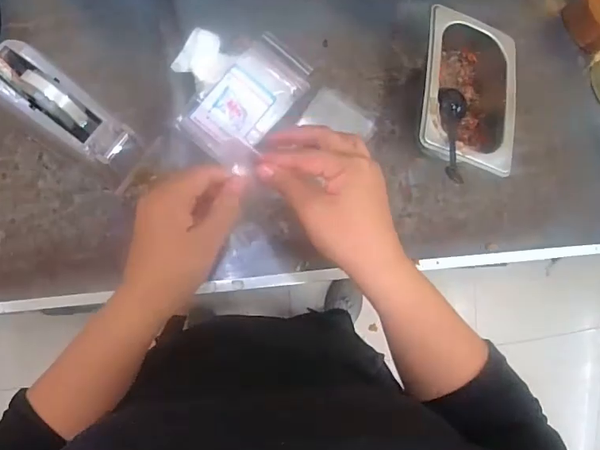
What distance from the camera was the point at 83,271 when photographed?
0.499m

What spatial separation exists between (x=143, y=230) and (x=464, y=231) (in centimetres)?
39.3

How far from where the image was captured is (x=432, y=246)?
22.44 inches

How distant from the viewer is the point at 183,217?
1.131 ft

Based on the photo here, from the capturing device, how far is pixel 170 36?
0.549 meters

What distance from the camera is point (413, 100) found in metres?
0.582

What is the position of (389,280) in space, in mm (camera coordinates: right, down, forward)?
(66, 38, 350)

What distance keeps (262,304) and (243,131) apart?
2.884 ft

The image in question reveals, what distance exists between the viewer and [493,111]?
56.5cm

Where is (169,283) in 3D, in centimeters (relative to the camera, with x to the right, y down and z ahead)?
(-9.3, 4.1, 33.8)

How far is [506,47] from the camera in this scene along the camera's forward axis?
508 mm

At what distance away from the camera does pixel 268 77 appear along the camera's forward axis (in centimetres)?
53.8

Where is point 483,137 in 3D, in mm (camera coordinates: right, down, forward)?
(223, -107, 553)

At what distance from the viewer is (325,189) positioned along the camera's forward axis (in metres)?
0.350
